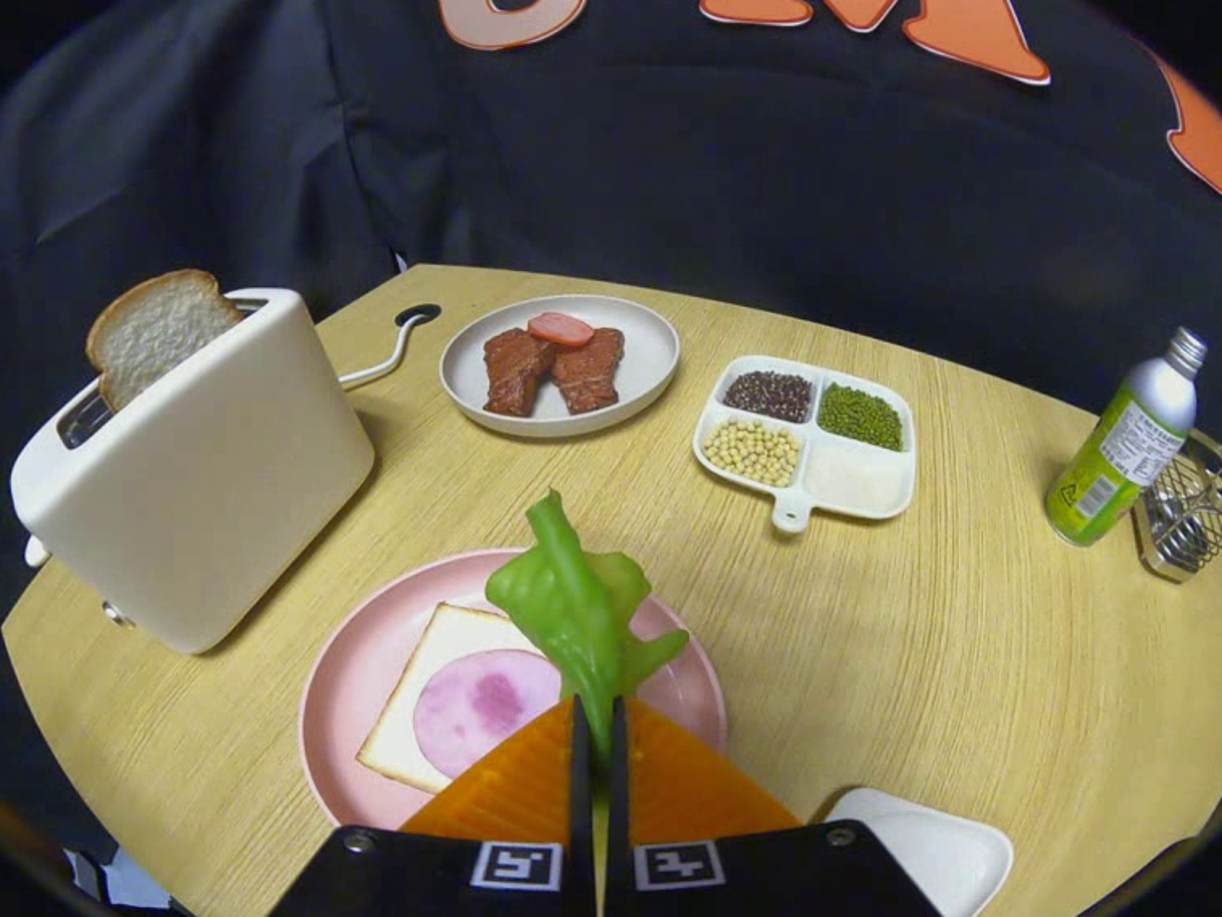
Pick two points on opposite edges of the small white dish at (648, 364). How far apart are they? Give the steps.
Actual size ≈ 20.7 cm
Opposite edges: (441, 376), (678, 356)
Size in the image = √((678 − 441)² + (376 − 356)²) = 238 px
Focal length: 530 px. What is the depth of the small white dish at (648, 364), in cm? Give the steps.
Depth = focal length × actual size / size in the image = 530 × 20.7 / 238 = 46.1 cm
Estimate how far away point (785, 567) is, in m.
0.302
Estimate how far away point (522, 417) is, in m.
0.394
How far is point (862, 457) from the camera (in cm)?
34.5
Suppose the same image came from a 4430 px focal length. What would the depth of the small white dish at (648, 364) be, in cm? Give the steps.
Depth = focal length × actual size / size in the image = 4430 × 20.7 / 238 = 385.3 cm
